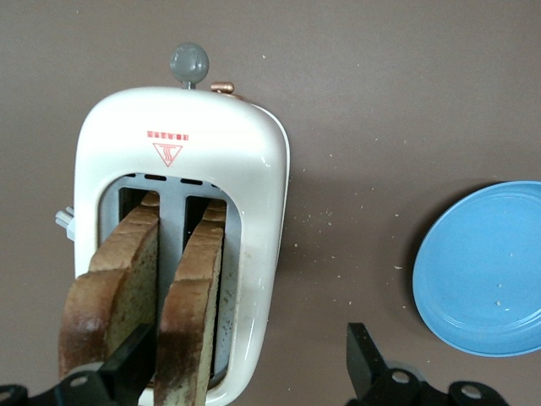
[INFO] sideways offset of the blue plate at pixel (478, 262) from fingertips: Right: 24 centimetres.
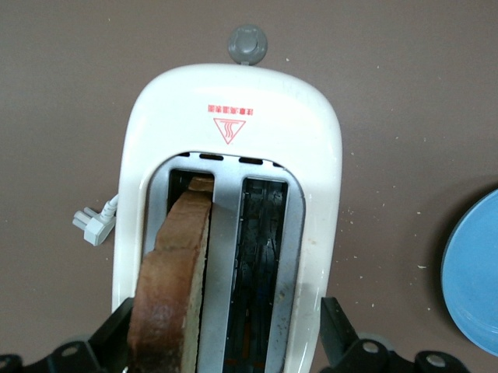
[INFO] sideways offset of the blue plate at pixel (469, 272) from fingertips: Right: 25 centimetres.
